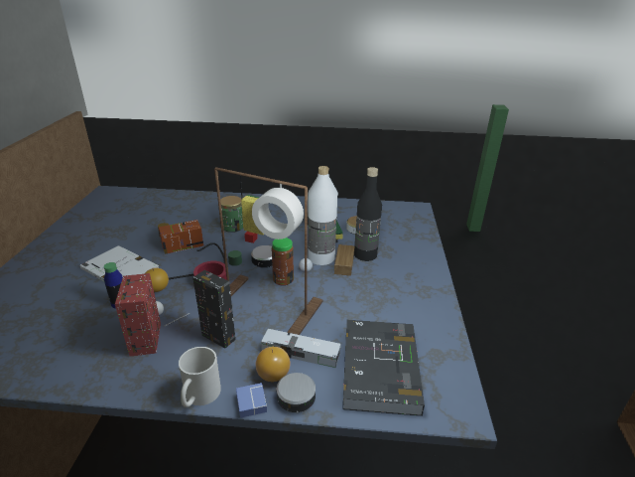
### I need the actual distance from the box located at (181, 237) to the spot at pixel (357, 251), not the on-screen one. I need it in m. Digits only.
0.57

### When you look at this photo, can you tell me which of the two, the bottle located at (368, 220) or the spot at pixel (298, 236), is positioned farther away from the camera that took it?
spot at pixel (298, 236)

### distance camera the jar located at (283, 261)
I need it in m. Digits only.
1.28

### the depth at the spot at pixel (439, 384)? I need it in m. Digits only.
1.03

### Is the box located at (181, 237) less than 0.76 metres away from where the picture was taken? True or false?
False.

